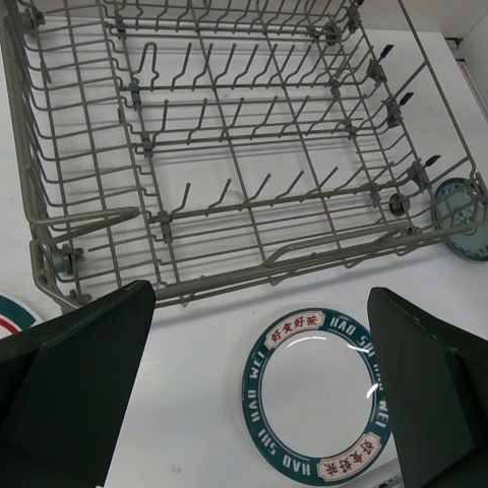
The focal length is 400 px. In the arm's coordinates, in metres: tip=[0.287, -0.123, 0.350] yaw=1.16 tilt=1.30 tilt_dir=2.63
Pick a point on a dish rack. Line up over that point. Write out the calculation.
Dish rack: pixel (215, 146)
Spot straight below the gripper: (171, 374)
Offset right in the picture: about 0.025 m
Offset up in the picture: about 0.299 m
Picture right, in the arm's axes = (cos(yaw), sin(yaw)) = (cos(1.16), sin(1.16)) = (0.399, 0.917)
Picture up, in the arm's axes = (-sin(yaw), cos(yaw)) = (-0.917, 0.399)
Move = offset right * picture right + offset up * picture up = 0.025 * (0.399, 0.917) + 0.299 * (-0.917, 0.399) = (-0.264, 0.142) m
Target = tip + move = (0.287, -0.123) + (-0.264, 0.142) = (0.023, 0.019) m
Distance to move = sqrt((-0.264)^2 + 0.142^2) = 0.300 m
Lined up to begin with (within 0.02 m)? 0.300 >= 0.02, so no
